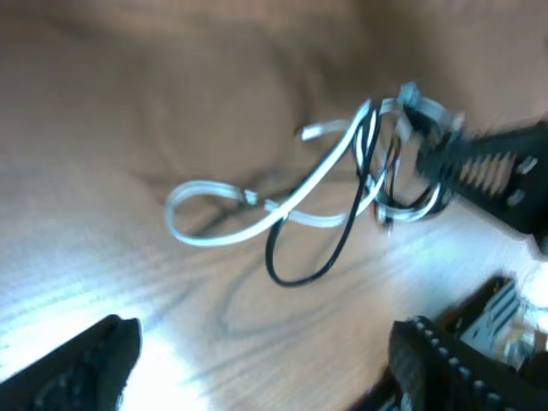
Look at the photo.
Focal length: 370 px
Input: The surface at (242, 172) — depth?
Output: 30.5 centimeters
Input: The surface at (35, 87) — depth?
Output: 21.8 centimeters
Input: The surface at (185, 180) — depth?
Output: 27.5 centimeters
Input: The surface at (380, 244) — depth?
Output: 41.1 centimeters
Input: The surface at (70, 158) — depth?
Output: 22.9 centimeters
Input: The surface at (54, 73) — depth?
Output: 22.3 centimeters
